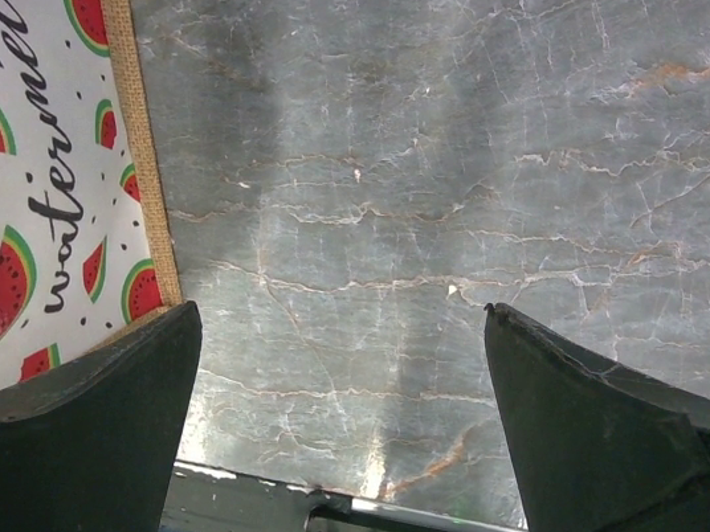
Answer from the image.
distance from camera to the spot at pixel (633, 343)? Measure in millimeters. Roughly is fine. Number only. 279
Estimate the distance between the camera and the spot at pixel (273, 524). Measure in millimeters. Roughly is fine. Number only. 342
Checking: how far is the spot at pixel (187, 266) from my camera right now? Measure in millimeters. Roughly is fine. Number only. 287
Is the gap between the camera and the spot at pixel (229, 297) smaller than 410 mm? Write 1 for yes and 0 for no. 1
Depth reading at the spot at pixel (685, 61)? Measure in millimeters. Roughly is fine. Number only. 232
